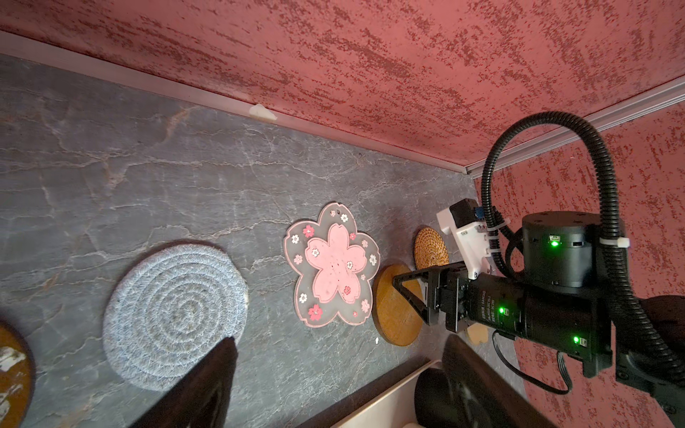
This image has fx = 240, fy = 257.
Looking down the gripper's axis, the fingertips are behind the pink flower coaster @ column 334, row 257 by 20 centimetres.
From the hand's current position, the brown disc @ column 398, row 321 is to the right.
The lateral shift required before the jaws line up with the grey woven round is 14 centimetres left.
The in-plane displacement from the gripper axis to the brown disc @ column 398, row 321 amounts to 9 centimetres right and 20 centimetres down.
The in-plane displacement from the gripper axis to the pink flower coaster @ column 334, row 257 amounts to 1 centimetre left and 11 centimetres down.
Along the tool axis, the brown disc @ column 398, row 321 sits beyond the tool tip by 18 centimetres.
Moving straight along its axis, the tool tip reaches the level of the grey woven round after 9 centimetres.
